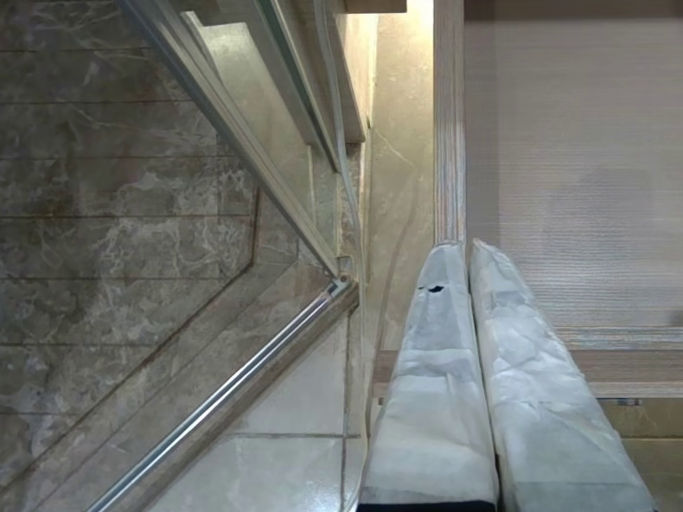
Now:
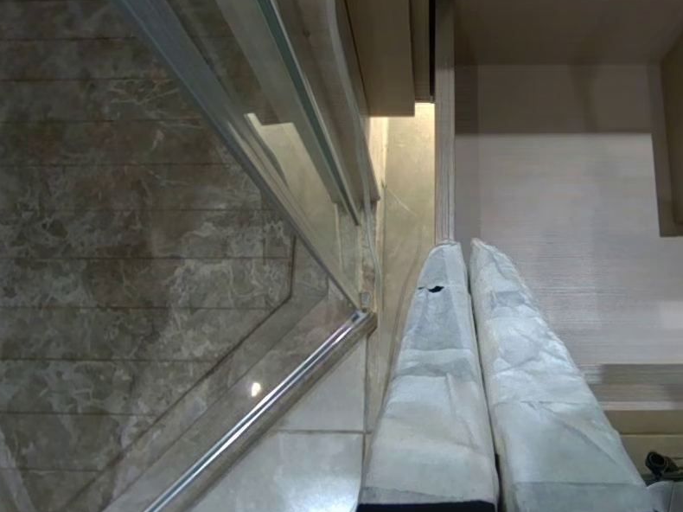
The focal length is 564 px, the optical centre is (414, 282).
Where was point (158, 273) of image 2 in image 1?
[86, 236]
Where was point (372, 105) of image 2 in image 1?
[350, 2]
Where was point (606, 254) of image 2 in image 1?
[679, 182]
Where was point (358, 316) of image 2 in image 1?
[336, 286]
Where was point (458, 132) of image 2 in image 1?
[467, 18]
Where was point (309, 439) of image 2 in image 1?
[273, 445]
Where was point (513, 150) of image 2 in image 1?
[544, 41]
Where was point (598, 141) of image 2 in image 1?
[663, 28]
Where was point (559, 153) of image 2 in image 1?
[609, 45]
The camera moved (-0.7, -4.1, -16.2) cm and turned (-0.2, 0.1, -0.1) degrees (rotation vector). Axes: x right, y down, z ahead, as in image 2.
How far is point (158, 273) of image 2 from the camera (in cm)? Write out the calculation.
Same point in image 1: (86, 236)
Lens distortion: small
Corrected for the turn = (86, 236) rotated by (0.2, -0.1, 0.1) degrees = (85, 233)
Parallax in x = 85 − 158 = -73 px
Pixels from centre = 85 − 414 = -329 px
Depth = (focal length × move right − pixels from centre × move ahead) / parallax = (564 × (-0.7) − (-329) × (-16.2)) / (-73) = (-394.8 − 5329.8) / (-73) = -5724.6 / (-73) = 78.4 cm
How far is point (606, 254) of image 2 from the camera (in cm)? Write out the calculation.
Same point in image 1: (679, 182)
Lens distortion: small
Corrected for the turn = (679, 182) rotated by (0.2, -0.1, 0.1) degrees = (678, 181)
Parallax in y = 181 − 254 = -73 px
Pixels from centre = 181 − 282 = -101 px
Depth = (focal length × move down − pixels from centre × move ahead) / parallax = (564 × (-4.1) − (-101) × (-16.2)) / (-73) = (-2312.4 − 1636.2) / (-73) = -3948.6 / (-73) = 54.1 cm
